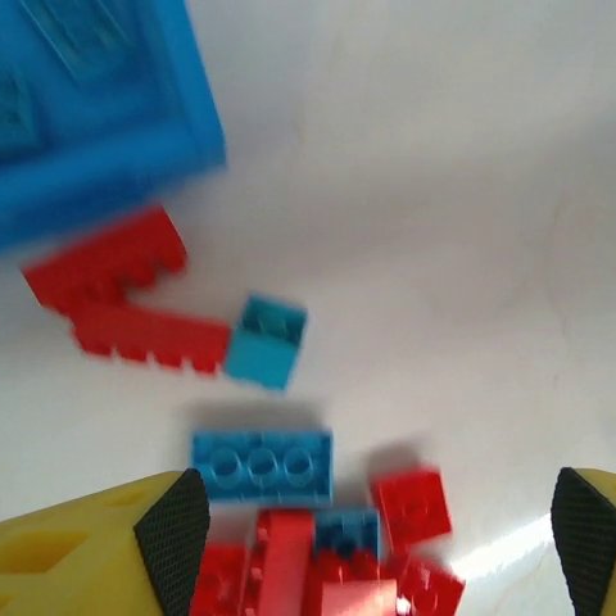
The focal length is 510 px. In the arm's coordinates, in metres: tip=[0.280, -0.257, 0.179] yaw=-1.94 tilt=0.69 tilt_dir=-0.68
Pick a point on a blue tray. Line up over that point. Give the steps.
Blue tray: at (113, 180)
Where the gripper would land: (300, 447)
Gap right in the image ≈ -0.083 m
Gap up in the image ≈ 0.112 m
Image right, in the arm's axes = (cos(yaw), sin(yaw)) = (cos(-1.94), sin(-1.94)) = (-0.361, -0.933)
Image up, in the arm's axes = (-sin(yaw), cos(yaw)) = (0.933, -0.361)
Move = gap right · image right + gap up · image up = -0.083 · (-0.361, -0.933) + 0.112 · (0.933, -0.361) = (0.134, 0.037) m
Target = tip + move = (0.280, -0.257) + (0.134, 0.037) = (0.414, -0.220) m
Length of the move = √(0.134² + 0.037²) = 0.139 m
Lined up before moving (within 0.02 m)? 0.139 ≥ 0.02, so no
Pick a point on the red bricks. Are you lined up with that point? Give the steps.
Red bricks: at (286, 566)
Where the gripper would land: (300, 447)
Gap right in the image ≈ -0.006 m
Gap up in the image ≈ -0.049 m
Image right, in the arm's axes = (cos(yaw), sin(yaw)) = (cos(-1.94), sin(-1.94)) = (-0.361, -0.933)
Image up, in the arm's axes = (-sin(yaw), cos(yaw)) = (0.933, -0.361)
Move = gap right · image right + gap up · image up = -0.006 · (-0.361, -0.933) + (-0.049) · (0.933, -0.361) = (-0.044, 0.023) m
Target = tip + move = (0.280, -0.257) + (-0.044, 0.023) = (0.236, -0.234) m
Length of the move = √((-0.044)² + 0.023²) = 0.050 m
Lined up (within 0.02 m)? 0.050 ≥ 0.02, so no
